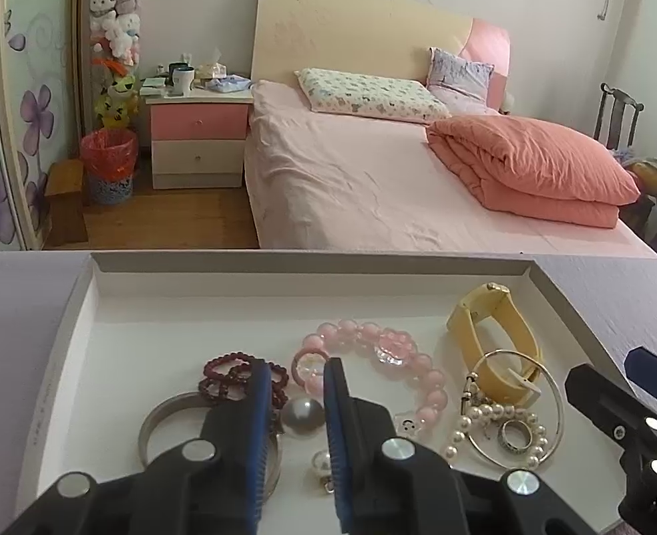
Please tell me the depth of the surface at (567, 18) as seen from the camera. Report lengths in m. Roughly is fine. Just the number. 2.05
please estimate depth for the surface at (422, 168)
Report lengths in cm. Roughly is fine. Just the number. 134
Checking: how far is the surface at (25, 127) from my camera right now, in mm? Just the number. 1118
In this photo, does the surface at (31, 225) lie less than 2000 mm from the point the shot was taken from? yes
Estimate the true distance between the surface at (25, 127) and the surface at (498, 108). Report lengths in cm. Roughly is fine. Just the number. 243
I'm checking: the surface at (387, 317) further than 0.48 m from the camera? no
